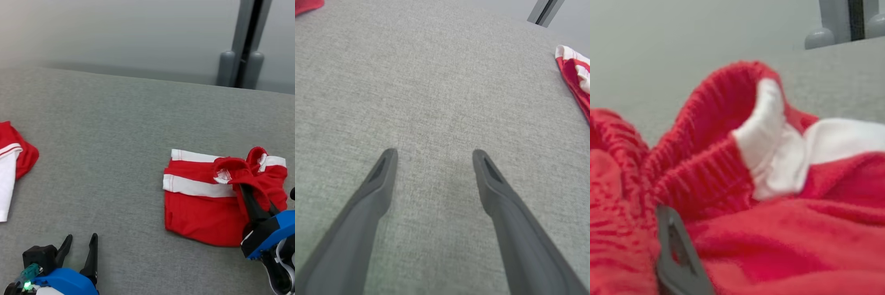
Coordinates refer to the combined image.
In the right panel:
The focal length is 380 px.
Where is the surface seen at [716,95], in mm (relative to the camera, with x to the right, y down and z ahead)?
(-7, -16, 121)

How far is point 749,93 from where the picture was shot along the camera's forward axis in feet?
0.403

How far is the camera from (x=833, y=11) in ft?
1.889

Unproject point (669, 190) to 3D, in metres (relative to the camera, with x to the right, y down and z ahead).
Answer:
(-0.019, 0.012, 0.108)

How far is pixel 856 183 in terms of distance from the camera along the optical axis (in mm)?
125

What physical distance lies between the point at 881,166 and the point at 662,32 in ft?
1.829

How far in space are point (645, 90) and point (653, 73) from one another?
34.3 cm

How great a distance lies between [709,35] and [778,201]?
53.6 centimetres

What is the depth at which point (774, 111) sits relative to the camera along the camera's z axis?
0.121 m

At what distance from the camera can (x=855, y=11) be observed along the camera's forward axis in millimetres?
588

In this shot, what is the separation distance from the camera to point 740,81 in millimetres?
120

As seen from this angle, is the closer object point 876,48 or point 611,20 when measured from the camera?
point 876,48

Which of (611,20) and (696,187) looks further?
(611,20)

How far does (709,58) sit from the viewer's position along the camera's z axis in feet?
2.105

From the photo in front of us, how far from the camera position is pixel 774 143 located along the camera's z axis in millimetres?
122

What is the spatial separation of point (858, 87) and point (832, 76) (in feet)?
0.082

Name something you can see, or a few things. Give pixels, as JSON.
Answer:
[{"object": "gathered elastic waistband", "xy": [613, 232]}]
